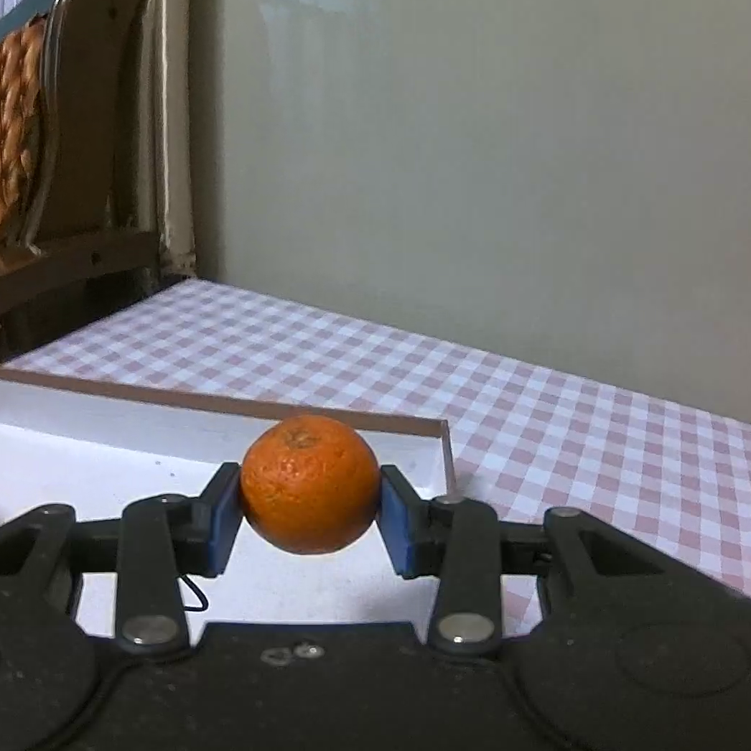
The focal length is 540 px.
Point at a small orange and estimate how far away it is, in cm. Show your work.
Pixel: (309, 482)
Edges: (240, 484), (379, 484)
Apparent size = 379 - 240 = 139 px
Real size ≈ 3.4 cm
Distance from the camera = focal length × real size / apparent size = 540 × 3.4 / 139 = 13.2 cm
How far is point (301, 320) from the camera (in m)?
0.507
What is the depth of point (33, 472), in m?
0.279
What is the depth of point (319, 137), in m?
0.523
